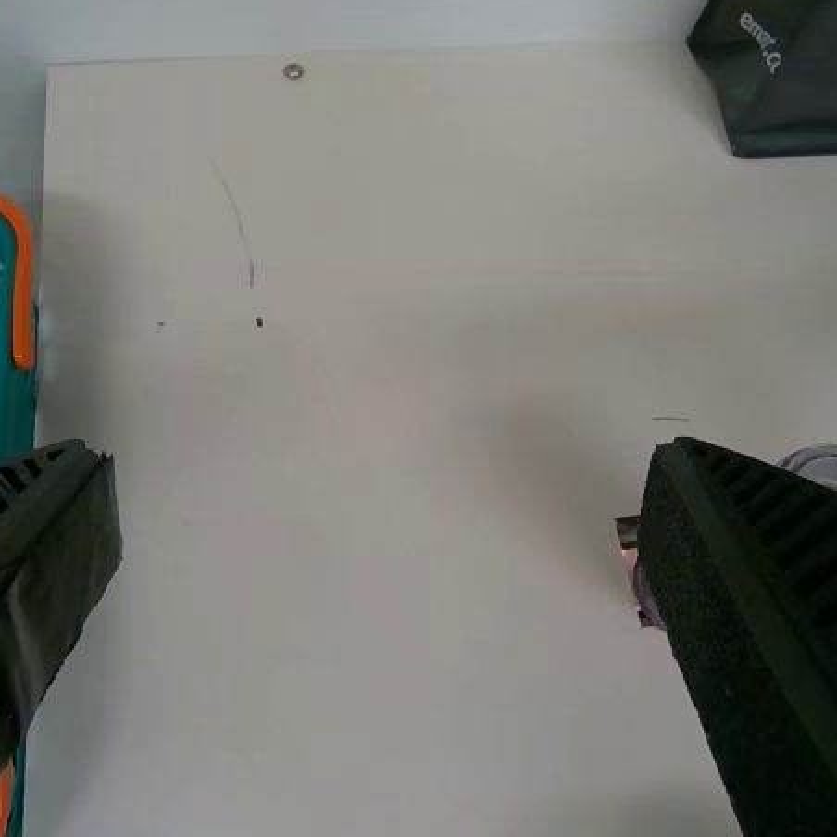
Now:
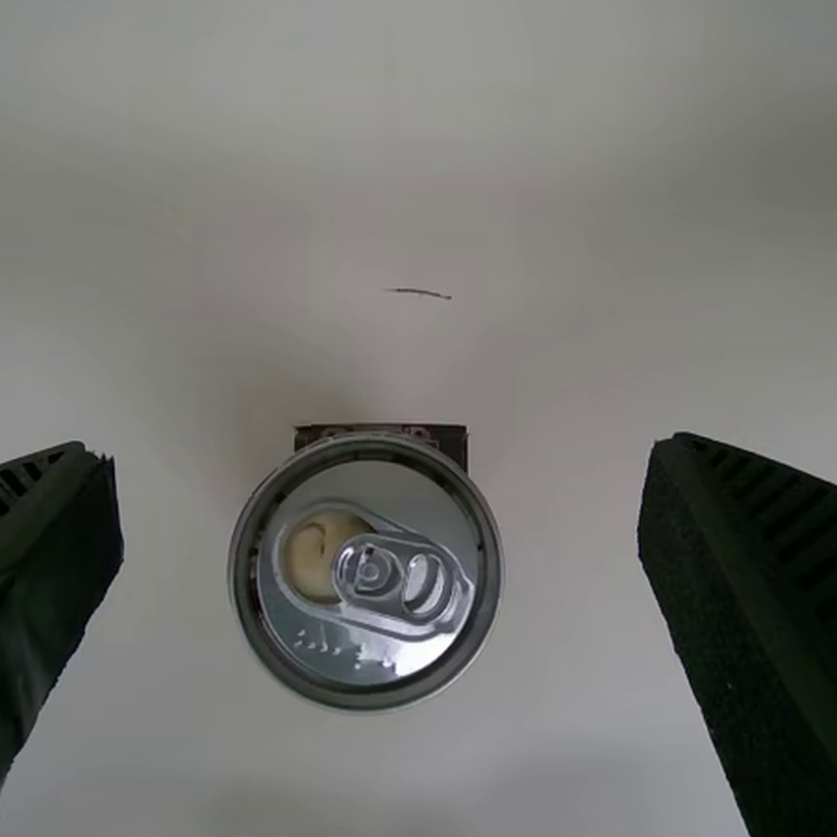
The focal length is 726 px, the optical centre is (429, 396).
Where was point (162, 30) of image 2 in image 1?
[465, 274]
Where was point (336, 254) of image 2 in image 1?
[611, 400]
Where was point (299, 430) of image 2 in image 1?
[618, 521]
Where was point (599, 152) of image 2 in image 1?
[756, 316]
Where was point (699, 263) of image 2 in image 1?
out of view
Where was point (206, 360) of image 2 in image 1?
[545, 481]
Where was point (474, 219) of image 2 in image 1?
[692, 367]
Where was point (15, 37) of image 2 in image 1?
[375, 289]
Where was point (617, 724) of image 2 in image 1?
out of view
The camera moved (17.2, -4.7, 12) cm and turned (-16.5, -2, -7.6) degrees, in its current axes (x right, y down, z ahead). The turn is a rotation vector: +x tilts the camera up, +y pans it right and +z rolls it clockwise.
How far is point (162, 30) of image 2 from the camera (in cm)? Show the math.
Same point in image 1: (465, 274)
Lens distortion: small
With the camera's turn undone = (465, 274) rotated by (16.5, 2, 7.6) degrees = (528, 50)
Parallax in x = 528 - 162 = 366 px
Pixels from centre = 528 - 429 = 99 px
Depth = (focal length × move right - pixels from centre × move ahead) / parallax = (726 × 17.2 - 99 × 12) / 366 = (12487.2 - 1188) / 366 = 11299.2 / 366 = 30.9 cm
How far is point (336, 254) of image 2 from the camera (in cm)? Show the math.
Same point in image 1: (611, 400)
Lens distortion: small
With the camera's turn undone = (611, 400) rotated by (16.5, 2, 7.6) degrees = (658, 212)
Parallax in x = 658 - 336 = 322 px
Pixels from centre = 658 - 429 = 229 px
Depth = (focal length × move right - pixels from centre × move ahead) / parallax = (726 × 17.2 - 229 × 12) / 322 = (12487.2 - 2748) / 322 = 9739.2 / 322 = 30.2 cm
